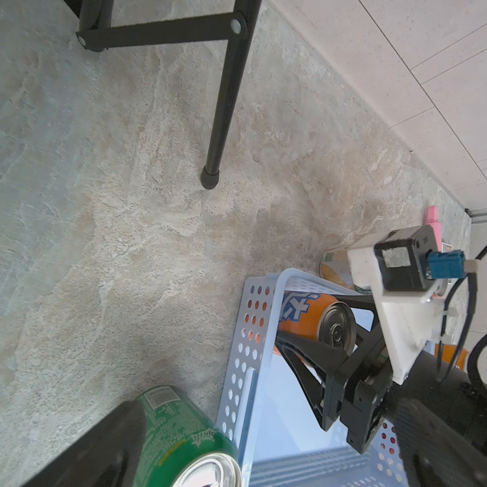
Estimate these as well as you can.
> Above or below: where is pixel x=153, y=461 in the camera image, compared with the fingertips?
In the camera image, pixel x=153, y=461 is below the fingertips.
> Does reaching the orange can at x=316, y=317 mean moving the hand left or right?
I'd say right.
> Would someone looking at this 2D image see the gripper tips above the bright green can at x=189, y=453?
Yep.
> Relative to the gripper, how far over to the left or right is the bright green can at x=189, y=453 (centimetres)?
For the bright green can at x=189, y=453: 5.0 cm left.
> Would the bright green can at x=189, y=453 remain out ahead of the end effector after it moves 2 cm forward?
Yep
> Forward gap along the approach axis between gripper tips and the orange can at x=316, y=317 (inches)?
4.8 in ahead.
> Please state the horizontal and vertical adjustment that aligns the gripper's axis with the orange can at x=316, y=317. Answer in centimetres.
To center the orange can at x=316, y=317 on the tool axis, the gripper moves 3.8 cm right and 6.0 cm down.
